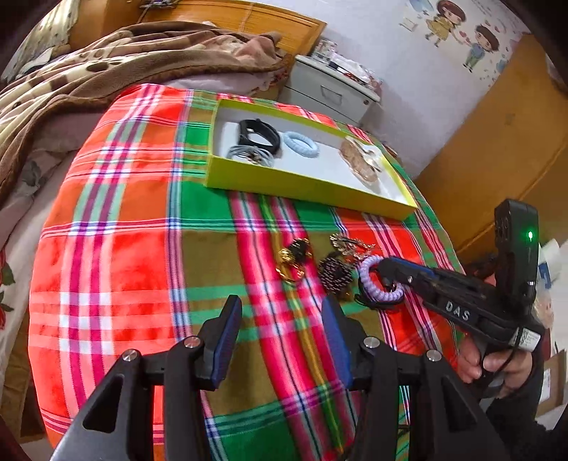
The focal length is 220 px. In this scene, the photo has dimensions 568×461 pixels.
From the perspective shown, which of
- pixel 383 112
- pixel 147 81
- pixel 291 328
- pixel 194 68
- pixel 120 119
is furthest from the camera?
pixel 383 112

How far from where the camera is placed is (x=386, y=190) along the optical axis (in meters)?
0.321

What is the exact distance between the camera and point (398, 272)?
17.9 centimetres

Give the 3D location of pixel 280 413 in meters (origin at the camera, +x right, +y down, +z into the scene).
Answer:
(0.000, 0.105, 0.105)

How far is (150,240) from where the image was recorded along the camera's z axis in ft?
0.438

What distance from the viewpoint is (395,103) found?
101.1 cm

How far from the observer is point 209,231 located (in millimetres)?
158

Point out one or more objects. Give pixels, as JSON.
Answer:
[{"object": "lilac coil hair tie", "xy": [373, 284]}]

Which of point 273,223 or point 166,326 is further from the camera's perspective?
point 273,223

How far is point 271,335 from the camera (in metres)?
0.136

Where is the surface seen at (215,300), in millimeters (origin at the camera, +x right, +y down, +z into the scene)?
(-43, 37, 134)

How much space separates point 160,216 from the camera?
5.79 inches

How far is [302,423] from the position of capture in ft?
0.344

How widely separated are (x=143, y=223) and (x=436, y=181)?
1.458 metres

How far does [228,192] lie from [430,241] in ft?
1.031

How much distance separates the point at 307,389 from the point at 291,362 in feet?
0.072

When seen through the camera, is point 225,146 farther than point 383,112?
No

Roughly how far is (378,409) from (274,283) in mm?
120
